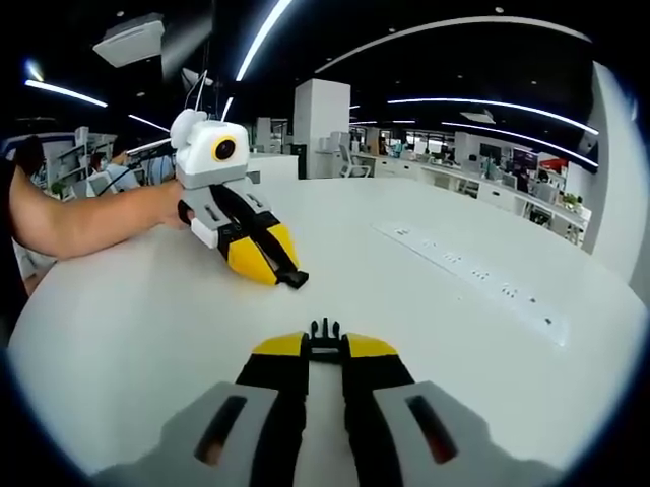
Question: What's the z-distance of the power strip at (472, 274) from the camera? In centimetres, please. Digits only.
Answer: 19.1

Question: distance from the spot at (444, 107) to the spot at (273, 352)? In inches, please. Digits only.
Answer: 222.4

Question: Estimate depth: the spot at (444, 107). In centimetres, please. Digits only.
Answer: 372.0

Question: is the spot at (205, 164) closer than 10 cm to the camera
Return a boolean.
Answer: False

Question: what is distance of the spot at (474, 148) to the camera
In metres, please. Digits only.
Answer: 3.659

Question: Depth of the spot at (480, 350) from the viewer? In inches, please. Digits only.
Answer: 4.1

